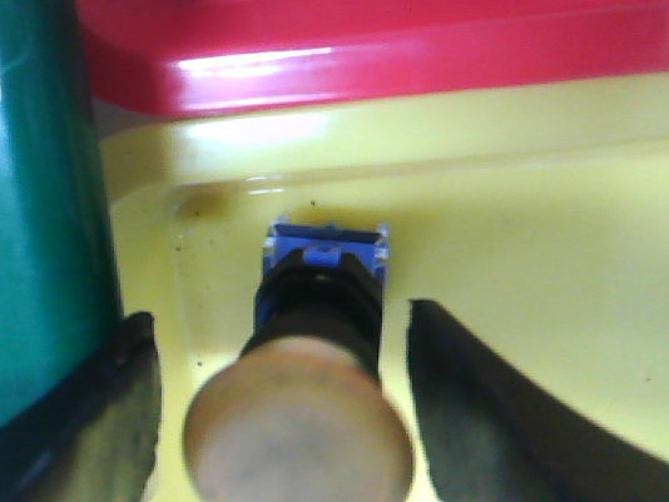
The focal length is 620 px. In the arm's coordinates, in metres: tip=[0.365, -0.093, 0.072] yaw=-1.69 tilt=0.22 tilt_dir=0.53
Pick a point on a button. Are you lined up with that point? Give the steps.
Button: pixel (312, 402)
Spot straight below the gripper: (292, 356)
Gap right in the image ≈ 0.005 m
Gap up in the image ≈ 0.002 m
Image right, in the arm's axes = (cos(yaw), sin(yaw)) = (cos(-1.69), sin(-1.69)) = (-0.119, -0.993)
Image up, in the arm's axes = (-sin(yaw), cos(yaw)) = (0.993, -0.119)
Move = gap right · image right + gap up · image up = 0.005 · (-0.119, -0.993) + 0.002 · (0.993, -0.119) = (0.001, -0.005) m
Target = tip + move = (0.365, -0.093) + (0.001, -0.005) = (0.366, -0.098) m
Length of the move = √(0.001² + (-0.005)²) = 0.005 m
Lined up (within 0.02 m)? 0.005 < 0.02, so yes
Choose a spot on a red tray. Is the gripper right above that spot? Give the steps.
Red tray: pixel (381, 14)
Spot straight below the gripper: (292, 356)
Gap right in the image ≈ 0.016 m
Gap up in the image ≈ 0.064 m
Image right, in the arm's axes = (cos(yaw), sin(yaw)) = (cos(-1.69), sin(-1.69)) = (-0.119, -0.993)
Image up, in the arm's axes = (-sin(yaw), cos(yaw)) = (0.993, -0.119)
Move = gap right · image right + gap up · image up = 0.016 · (-0.119, -0.993) + 0.064 · (0.993, -0.119) = (0.062, -0.024) m
Target = tip + move = (0.365, -0.093) + (0.062, -0.024) = (0.427, -0.117) m
Length of the move = √(0.062² + (-0.024)²) = 0.066 m
Lined up (within 0.02 m)? 0.066 ≥ 0.02, so no
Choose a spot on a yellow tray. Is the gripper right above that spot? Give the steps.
Yellow tray: pixel (531, 240)
Spot straight below the gripper: (292, 356)
Gap right in the image ≈ 0.057 m
Gap up in the image ≈ 0.006 m
Image right, in the arm's axes = (cos(yaw), sin(yaw)) = (cos(-1.69), sin(-1.69)) = (-0.119, -0.993)
Image up, in the arm's axes = (-sin(yaw), cos(yaw)) = (0.993, -0.119)
Move = gap right · image right + gap up · image up = 0.057 · (-0.119, -0.993) + 0.006 · (0.993, -0.119) = (-0.001, -0.057) m
Target = tip + move = (0.365, -0.093) + (-0.001, -0.057) = (0.364, -0.150) m
Length of the move = √((-0.001)² + (-0.057)²) = 0.057 m
Lined up (within 0.02 m)? 0.057 ≥ 0.02, so no
